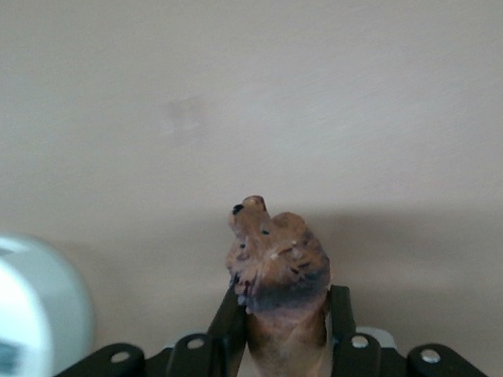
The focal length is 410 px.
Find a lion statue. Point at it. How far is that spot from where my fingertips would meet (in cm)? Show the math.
Where the fingertips would meet: pixel (286, 311), depth ~ 16.4 cm
Lion statue: pixel (278, 269), depth ~ 12.9 cm
Ahead = object depth - fingertip depth = 12.9 - 16.4 = -3.5 cm
Right of the fingertips ~ -0.1 cm
Down from the fingertips ~ -2.7 cm
Straight-line distance = sqrt(ahead**2 + right**2 + down**2) = sqrt((-3.5)**2 + (-0.1)**2 + (-2.7)**2) = 4.4 cm
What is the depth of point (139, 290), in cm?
24.5
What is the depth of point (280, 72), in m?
0.243
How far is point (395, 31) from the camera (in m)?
0.241
